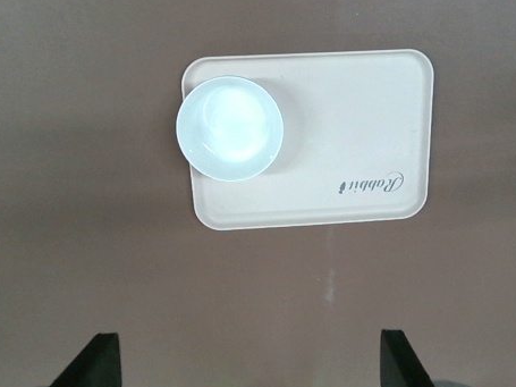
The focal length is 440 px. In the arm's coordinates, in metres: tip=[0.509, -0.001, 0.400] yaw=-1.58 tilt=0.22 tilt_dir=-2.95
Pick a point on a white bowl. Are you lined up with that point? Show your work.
White bowl: pixel (229, 127)
Where the gripper would land: (256, 129)
Gap right in the picture ≈ -0.032 m
Gap up in the picture ≈ 0.003 m
Picture right, in the arm's axes = (cos(yaw), sin(yaw)) = (cos(-1.58), sin(-1.58)) = (-0.009, -1.000)
Picture up, in the arm's axes = (-sin(yaw), cos(yaw)) = (1.000, -0.009)
Move = gap right × picture right + gap up × picture up = -0.032 × (-0.009, -1.000) + 0.003 × (1.000, -0.009) = (0.003, 0.032) m
Target = tip + move = (0.509, -0.001) + (0.003, 0.032) = (0.512, 0.031) m
Length of the move = √(0.003² + 0.032²) = 0.032 m
Lined up (within 0.02 m)? 0.032 ≥ 0.02, so no
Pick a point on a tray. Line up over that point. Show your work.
Tray: pixel (350, 162)
Where the gripper would land: (256, 129)
Gap right in the picture ≈ 0.120 m
Gap up in the picture ≈ -0.052 m
Picture right, in the arm's axes = (cos(yaw), sin(yaw)) = (cos(-1.58), sin(-1.58)) = (-0.009, -1.000)
Picture up, in the arm's axes = (-sin(yaw), cos(yaw)) = (1.000, -0.009)
Move = gap right × picture right + gap up × picture up = 0.120 × (-0.009, -1.000) + (-0.052) × (1.000, -0.009) = (-0.053, -0.120) m
Target = tip + move = (0.509, -0.001) + (-0.053, -0.120) = (0.456, -0.121) m
Length of the move = √((-0.053)² + (-0.120)²) = 0.131 m
Already lined up (within 0.02 m)? 0.131 ≥ 0.02, so no
